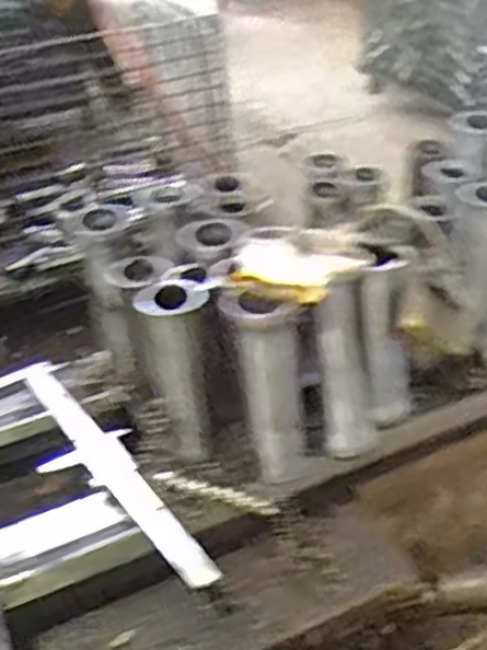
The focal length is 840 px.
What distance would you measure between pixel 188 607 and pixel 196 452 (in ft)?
0.475

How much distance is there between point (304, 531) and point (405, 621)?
9.71 inches

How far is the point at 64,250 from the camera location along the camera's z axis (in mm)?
2319

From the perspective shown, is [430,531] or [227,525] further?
[430,531]

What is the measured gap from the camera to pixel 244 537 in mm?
797

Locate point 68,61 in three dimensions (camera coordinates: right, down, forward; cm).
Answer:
(-50.5, -75.8, 248.9)

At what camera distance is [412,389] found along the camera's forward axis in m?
0.860

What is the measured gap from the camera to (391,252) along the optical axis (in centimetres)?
75.2

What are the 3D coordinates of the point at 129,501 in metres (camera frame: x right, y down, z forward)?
(-0.106, 0.165, 0.775)

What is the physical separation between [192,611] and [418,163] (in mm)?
562

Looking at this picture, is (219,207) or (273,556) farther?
(219,207)

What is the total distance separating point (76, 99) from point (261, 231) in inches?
83.80

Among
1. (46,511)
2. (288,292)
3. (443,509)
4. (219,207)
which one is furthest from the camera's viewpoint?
(443,509)

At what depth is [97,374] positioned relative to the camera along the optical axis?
0.952 meters

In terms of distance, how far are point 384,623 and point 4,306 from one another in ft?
5.615

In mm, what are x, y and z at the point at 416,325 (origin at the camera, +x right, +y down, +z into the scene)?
(156, 1, 751)

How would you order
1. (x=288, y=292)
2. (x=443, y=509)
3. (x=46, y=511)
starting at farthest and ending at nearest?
(x=443, y=509) > (x=46, y=511) > (x=288, y=292)

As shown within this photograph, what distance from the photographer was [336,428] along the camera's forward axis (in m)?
0.795

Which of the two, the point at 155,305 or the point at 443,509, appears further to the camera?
the point at 443,509

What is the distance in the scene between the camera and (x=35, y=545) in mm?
764

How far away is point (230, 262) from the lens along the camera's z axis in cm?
78.9

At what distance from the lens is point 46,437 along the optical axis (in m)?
0.891

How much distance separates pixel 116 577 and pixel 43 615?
0.071 meters
